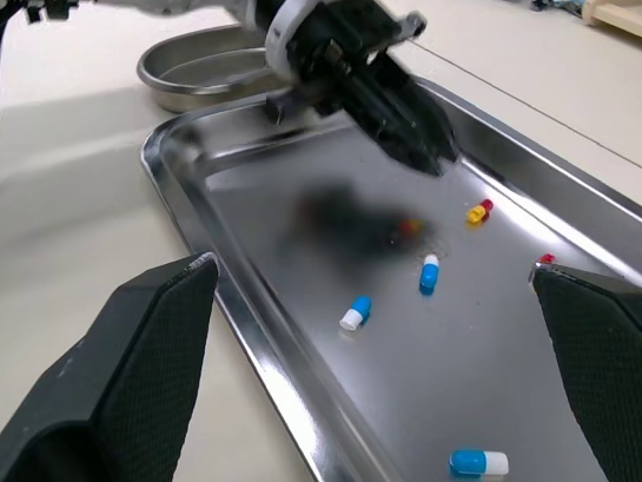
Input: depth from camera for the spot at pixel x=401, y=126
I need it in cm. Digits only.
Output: 23.4
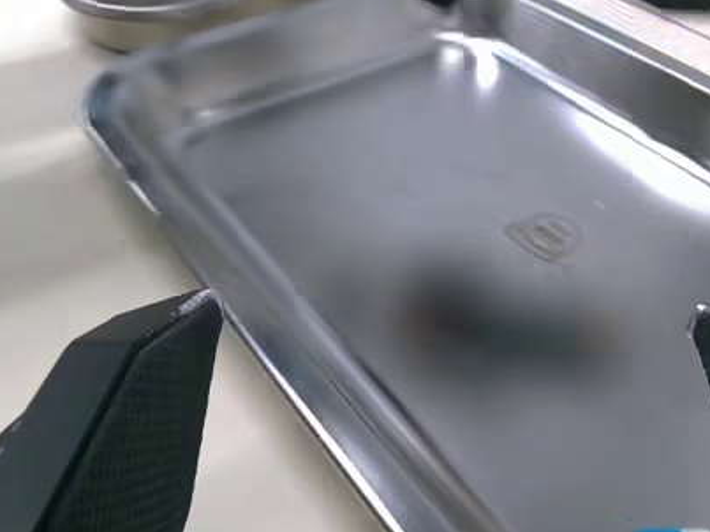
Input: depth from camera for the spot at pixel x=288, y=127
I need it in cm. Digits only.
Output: 28.3
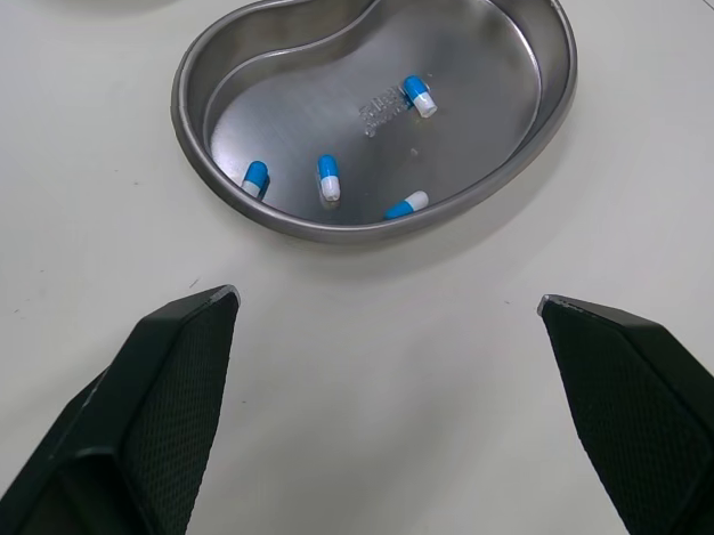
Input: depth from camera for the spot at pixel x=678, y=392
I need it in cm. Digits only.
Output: 6.1
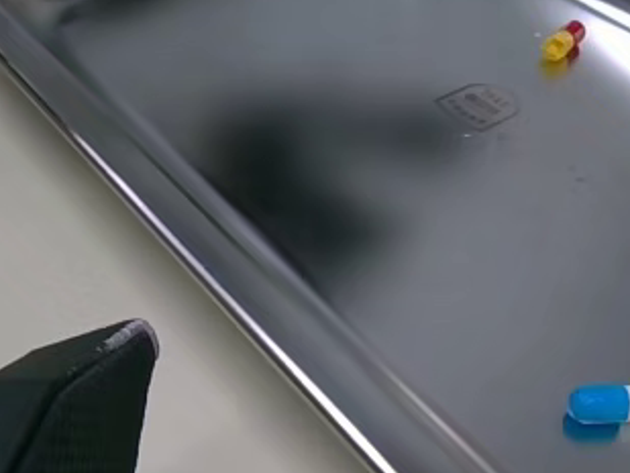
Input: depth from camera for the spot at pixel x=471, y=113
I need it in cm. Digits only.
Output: 23.8
